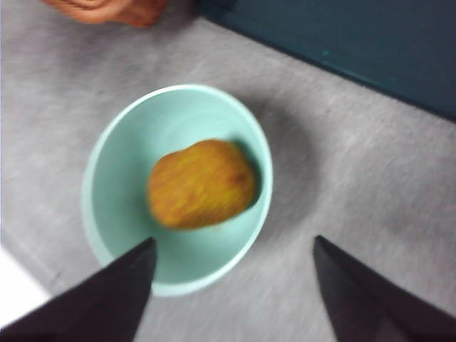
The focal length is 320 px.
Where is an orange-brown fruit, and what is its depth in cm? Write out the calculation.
Position in the image: (201, 184)
Edges: (149, 207), (250, 165)
Span in pixels = sqrt((250 - 149)^2 + (207 - 165)^2) = 109 px
Actual span ≈ 7.2 cm
Distance = focal length * actual span / span in pixels = 320 * 7.2 / 109 = 21.1 cm
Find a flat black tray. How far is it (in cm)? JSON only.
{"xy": [342, 43], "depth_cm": 22.5}
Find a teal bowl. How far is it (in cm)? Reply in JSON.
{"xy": [113, 164], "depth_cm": 21.7}
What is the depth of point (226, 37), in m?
0.259
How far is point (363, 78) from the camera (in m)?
0.215
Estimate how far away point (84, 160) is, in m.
0.280
